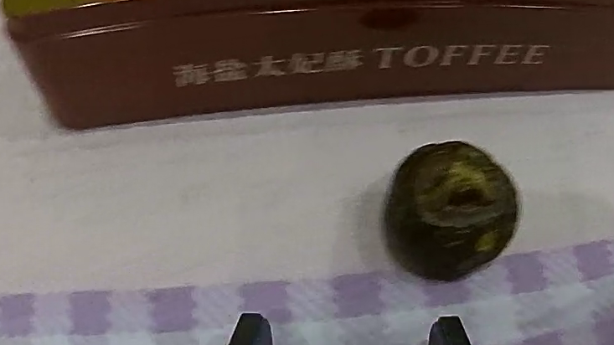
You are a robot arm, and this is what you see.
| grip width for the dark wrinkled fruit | 0.037 m. |
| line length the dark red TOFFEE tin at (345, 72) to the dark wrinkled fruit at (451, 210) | 0.057 m. |
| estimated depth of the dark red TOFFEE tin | 0.159 m. |
